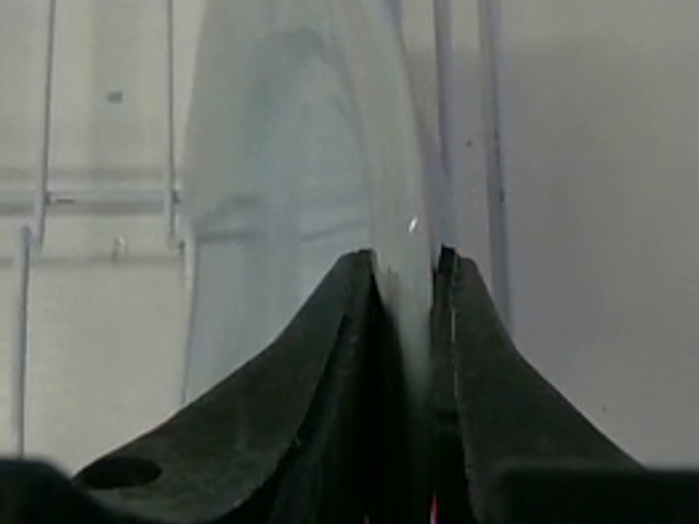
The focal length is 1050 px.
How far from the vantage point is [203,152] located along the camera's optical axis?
22.1 cm

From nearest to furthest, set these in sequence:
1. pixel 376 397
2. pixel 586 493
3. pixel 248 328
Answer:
pixel 586 493
pixel 376 397
pixel 248 328

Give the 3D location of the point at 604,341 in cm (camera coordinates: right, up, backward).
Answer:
(7.3, -2.2, -29.5)

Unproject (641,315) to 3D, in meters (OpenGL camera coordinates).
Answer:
(0.084, -0.015, -0.297)

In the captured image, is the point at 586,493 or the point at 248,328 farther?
the point at 248,328

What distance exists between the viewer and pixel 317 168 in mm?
181

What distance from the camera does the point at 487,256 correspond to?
29.5 centimetres

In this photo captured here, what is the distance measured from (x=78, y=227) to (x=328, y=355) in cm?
19.6

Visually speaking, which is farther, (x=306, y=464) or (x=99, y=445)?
(x=99, y=445)

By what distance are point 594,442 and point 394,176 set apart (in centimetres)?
5.1

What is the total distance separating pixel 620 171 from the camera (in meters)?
0.301

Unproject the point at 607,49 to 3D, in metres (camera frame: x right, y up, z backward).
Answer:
(0.077, 0.064, -0.304)

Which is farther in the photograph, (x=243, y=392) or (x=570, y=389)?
(x=570, y=389)

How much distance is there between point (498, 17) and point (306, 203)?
0.462 ft

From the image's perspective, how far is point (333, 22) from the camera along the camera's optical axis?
0.500 ft

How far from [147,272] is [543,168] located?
0.375 ft

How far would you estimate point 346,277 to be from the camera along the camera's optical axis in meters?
0.135

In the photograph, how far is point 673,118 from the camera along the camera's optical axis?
0.996ft

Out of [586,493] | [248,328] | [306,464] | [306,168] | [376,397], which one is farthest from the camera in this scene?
[248,328]

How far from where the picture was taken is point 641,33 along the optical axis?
30.6 centimetres

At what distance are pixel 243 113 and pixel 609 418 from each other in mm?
151

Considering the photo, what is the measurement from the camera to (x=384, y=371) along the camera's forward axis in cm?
12.2
